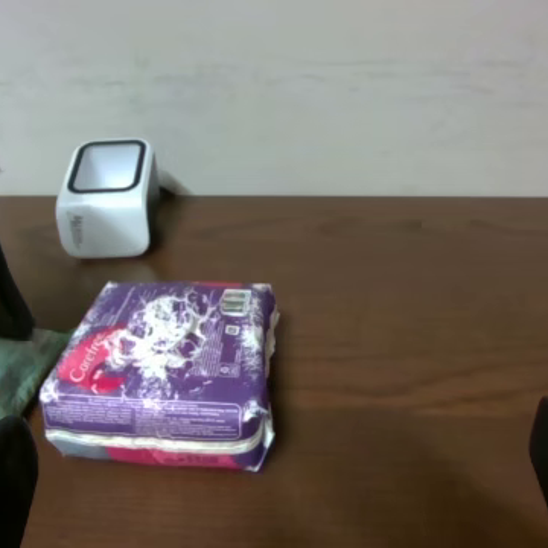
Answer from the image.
(1) what's the x/y/z offset of the white scanner from the fingertips in centimeters? camera axes: x right, y down, z forward
Solution: -15.0, -11.1, 37.0
